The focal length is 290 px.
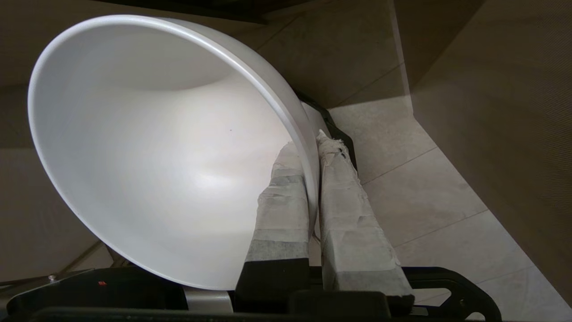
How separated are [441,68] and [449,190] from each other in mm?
726

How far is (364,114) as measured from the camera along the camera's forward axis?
3.497ft

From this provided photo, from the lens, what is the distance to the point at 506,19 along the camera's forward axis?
309 mm

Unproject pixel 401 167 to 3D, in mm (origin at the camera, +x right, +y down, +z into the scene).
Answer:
(443, 23, 1129)

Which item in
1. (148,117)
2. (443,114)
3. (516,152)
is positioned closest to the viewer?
(148,117)

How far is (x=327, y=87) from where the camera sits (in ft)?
3.448

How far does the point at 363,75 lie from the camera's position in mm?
1005

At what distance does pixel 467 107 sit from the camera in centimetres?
47.4

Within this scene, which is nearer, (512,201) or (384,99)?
(512,201)

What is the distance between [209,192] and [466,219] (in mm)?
1242

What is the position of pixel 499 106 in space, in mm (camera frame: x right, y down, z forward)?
(269, -71, 363)

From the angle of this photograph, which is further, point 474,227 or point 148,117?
point 474,227

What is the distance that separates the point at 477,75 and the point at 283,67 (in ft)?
2.426

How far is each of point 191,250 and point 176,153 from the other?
0.075 meters

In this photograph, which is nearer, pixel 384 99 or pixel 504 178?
pixel 504 178

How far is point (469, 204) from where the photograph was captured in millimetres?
1139

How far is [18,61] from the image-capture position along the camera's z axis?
16.52 inches

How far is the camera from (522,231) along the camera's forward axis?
370 millimetres

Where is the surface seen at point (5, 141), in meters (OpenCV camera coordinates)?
(-0.971, -0.068, 0.977)

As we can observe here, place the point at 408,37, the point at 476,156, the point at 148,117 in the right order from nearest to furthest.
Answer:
1. the point at 148,117
2. the point at 476,156
3. the point at 408,37

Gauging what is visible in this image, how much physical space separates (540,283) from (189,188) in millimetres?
1626

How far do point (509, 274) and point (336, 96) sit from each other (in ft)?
3.583

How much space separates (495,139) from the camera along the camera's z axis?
394 millimetres
